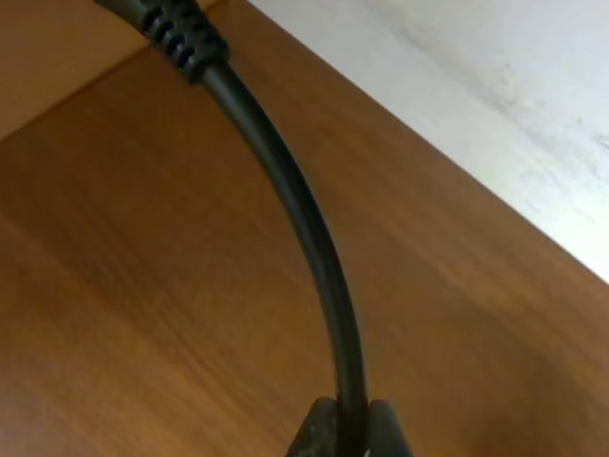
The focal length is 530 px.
[request] The spot at (179,339) is how far from the camera?
[reply] 21.8 inches
[request] Is the camera more than 30 inches away from the spot at (212,380)? True or false?
[reply] false
[request] Can you tell if the spot at (231,146) is more than 39 inches away from the camera? True or false?
[reply] false
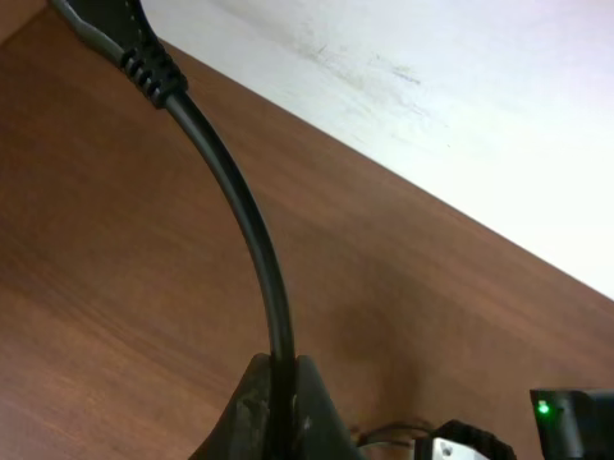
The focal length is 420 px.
[request] The spot at (564,412) is how far from the camera?
[reply] 13.7 inches
[request] Is the camera more than 50 inches away from the spot at (471,337)? True or false?
[reply] false
[request] Can you tell if the spot at (477,73) is more than 37 inches away from the camera? True or false?
[reply] false
